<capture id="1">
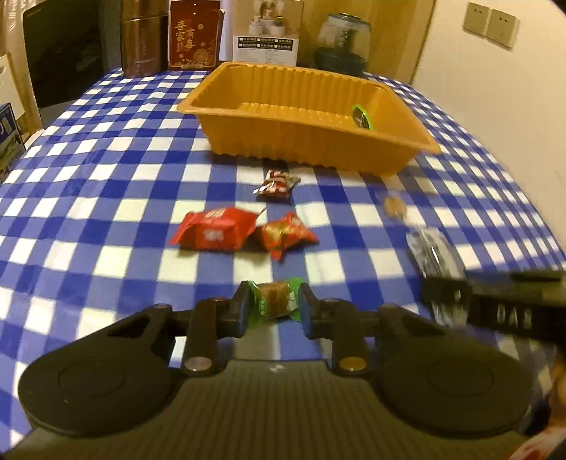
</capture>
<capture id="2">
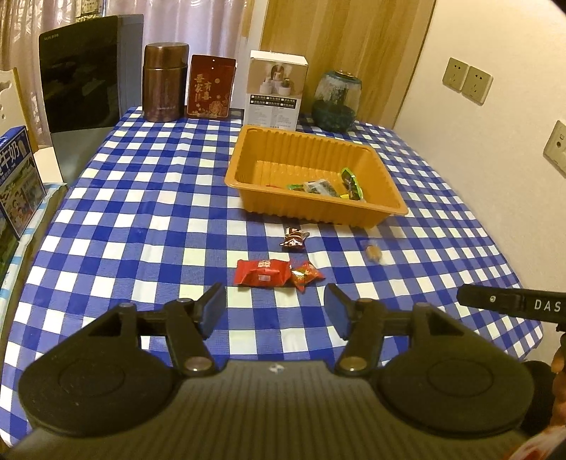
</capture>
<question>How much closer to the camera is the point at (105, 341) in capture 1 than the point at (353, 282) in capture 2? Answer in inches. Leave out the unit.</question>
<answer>10.8</answer>
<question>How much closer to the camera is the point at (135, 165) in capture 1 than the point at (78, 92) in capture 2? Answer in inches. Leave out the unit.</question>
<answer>13.4</answer>
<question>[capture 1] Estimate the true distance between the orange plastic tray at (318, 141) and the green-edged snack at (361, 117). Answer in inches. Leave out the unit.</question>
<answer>5.0</answer>
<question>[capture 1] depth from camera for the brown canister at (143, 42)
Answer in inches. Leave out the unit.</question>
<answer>15.9</answer>
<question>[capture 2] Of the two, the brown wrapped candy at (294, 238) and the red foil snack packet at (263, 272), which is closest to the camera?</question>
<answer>red foil snack packet</answer>
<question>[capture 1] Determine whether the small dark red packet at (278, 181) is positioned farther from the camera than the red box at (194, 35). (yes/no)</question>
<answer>no</answer>
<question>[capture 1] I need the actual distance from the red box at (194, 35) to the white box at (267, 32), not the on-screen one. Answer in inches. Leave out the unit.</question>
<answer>6.1</answer>
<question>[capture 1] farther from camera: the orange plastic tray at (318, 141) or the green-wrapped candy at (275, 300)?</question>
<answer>orange plastic tray</answer>
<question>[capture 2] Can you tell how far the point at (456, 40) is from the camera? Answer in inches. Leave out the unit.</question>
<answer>18.9</answer>
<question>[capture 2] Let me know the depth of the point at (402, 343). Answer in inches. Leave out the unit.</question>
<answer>10.7</answer>
